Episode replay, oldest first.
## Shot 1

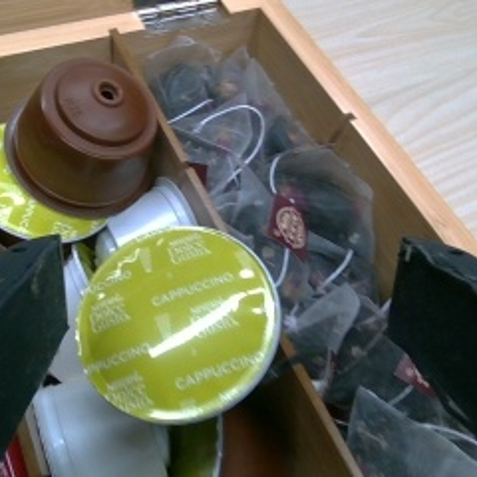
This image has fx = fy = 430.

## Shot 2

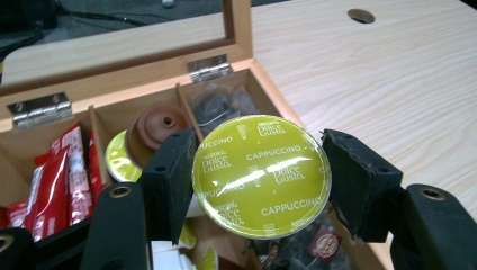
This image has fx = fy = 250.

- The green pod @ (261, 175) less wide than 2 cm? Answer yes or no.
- no
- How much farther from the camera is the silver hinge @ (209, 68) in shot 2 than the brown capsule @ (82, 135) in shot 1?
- 9.6 cm
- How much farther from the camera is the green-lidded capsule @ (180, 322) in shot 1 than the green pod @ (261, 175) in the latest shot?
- 2.3 cm
